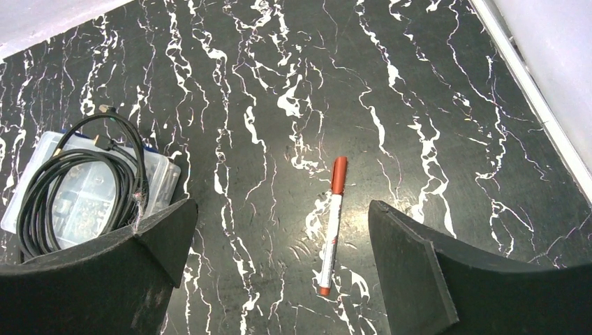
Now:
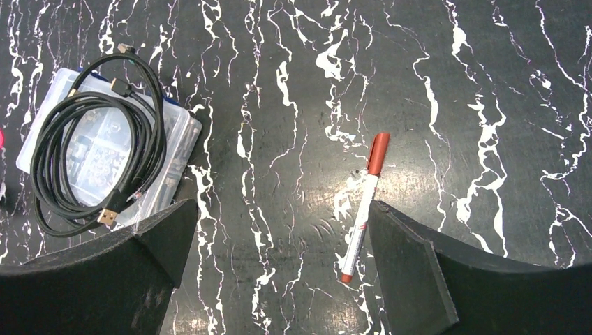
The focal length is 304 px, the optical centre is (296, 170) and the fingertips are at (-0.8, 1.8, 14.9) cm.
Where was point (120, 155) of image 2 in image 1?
[104, 205]
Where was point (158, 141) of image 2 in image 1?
[140, 186]
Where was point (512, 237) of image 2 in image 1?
[461, 233]
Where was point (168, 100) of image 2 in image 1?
[148, 149]
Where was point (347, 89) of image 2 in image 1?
[306, 124]
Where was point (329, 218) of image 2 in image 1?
[303, 238]
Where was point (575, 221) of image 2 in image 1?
[508, 211]
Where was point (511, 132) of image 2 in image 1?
[445, 144]
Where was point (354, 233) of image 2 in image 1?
[326, 248]
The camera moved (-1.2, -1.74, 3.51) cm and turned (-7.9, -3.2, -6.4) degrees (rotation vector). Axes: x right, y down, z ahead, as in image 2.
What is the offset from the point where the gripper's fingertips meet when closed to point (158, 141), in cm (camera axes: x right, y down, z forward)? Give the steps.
In image 1: (140, 186)
Lens distortion: small
Without the rotation = (140, 186) rotated by (7.9, 3.2, 6.4) degrees = (162, 128)
Disparity in y = 128 - 141 = -13 px
Pixels from centre = 128 - 170 = -42 px
Depth = (focal length * move down - pixels from centre * move ahead) / disparity = (304 * (-1.74) - (-42) * 3.51) / (-13) = (-528.96 - (-147.42)) / (-13) = -381.54 / (-13) = 29.3 cm
Right of the camera ~ -13.5 cm
Down from the camera ~ -2.9 cm
From the fingertips = (right, down, depth) - fingertips = (-13.5, -2.9, 29.3) - (-0.8, 1.8, 14.9) = (-12.7, -4.7, 14.4) cm
Is that point where the fingertips would close? no
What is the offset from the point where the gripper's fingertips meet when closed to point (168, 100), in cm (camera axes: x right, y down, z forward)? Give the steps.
In image 1: (148, 149)
Lens distortion: small
Without the rotation = (148, 149) rotated by (7.9, 3.2, 6.4) degrees = (171, 92)
Disparity in y = 92 - 100 = -8 px, too small to triangulate
Estimated depth ~ 32.0 cm
Right of the camera ~ -13.6 cm
Down from the camera ~ -7.5 cm
From the fingertips = (right, down, depth) - fingertips = (-13.6, -7.5, 32.0) - (-0.8, 1.8, 14.9) = (-12.8, -9.3, 17.1) cm
Is that point where the fingertips would close? no
